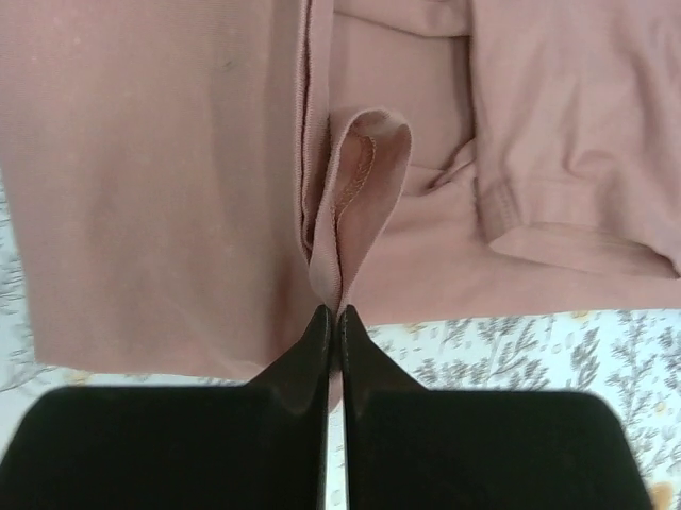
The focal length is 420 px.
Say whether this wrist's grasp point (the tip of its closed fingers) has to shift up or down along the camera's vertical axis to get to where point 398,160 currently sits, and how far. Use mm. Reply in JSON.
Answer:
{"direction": "up", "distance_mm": 56}

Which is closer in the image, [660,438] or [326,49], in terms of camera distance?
[326,49]

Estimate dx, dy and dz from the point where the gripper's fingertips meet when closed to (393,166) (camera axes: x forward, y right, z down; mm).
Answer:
(6, 21, -54)

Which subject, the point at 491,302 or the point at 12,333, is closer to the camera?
the point at 12,333

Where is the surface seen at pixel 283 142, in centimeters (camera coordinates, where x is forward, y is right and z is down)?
(18.4, -2.5, -5.1)

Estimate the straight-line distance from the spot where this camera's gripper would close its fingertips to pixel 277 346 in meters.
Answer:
0.071

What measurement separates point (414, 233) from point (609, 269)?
0.445 ft

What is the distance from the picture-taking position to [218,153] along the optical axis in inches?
7.40

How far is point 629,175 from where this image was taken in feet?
0.848

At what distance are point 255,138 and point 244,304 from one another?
7.9cm

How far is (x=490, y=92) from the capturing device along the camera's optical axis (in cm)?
20.7

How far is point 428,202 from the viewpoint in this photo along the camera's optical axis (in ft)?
0.760

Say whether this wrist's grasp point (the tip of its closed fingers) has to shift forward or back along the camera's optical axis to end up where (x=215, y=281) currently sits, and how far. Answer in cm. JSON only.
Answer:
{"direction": "forward", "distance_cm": 5.1}

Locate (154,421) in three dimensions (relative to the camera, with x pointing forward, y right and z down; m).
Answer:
(0.032, -0.014, 0.012)

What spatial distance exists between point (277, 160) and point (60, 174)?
90 mm

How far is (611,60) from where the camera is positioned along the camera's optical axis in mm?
232

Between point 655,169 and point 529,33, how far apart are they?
0.422 ft

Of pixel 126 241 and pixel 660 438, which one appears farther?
pixel 660 438

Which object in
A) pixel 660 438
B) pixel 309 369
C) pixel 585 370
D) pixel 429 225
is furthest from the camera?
pixel 660 438

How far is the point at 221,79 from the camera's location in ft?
0.591

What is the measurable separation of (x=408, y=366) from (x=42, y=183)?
21.1cm

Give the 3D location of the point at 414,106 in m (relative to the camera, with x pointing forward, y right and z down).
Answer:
(0.222, 0.039, -0.081)

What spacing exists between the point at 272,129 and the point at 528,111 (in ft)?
0.437

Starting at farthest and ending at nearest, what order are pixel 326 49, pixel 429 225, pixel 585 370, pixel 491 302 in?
pixel 585 370, pixel 491 302, pixel 429 225, pixel 326 49

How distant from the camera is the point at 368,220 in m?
0.155

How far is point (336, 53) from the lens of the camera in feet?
0.671

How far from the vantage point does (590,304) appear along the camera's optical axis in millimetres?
278
